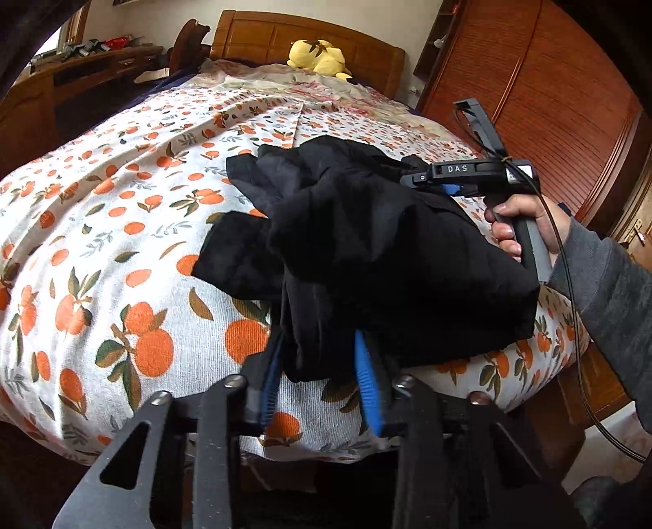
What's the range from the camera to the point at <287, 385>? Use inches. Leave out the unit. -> 4.7
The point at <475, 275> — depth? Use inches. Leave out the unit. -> 4.9
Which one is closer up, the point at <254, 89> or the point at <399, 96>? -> point at <254, 89>
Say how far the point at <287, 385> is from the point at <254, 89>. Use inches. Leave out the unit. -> 37.6
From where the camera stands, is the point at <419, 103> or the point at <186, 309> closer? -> point at <186, 309>
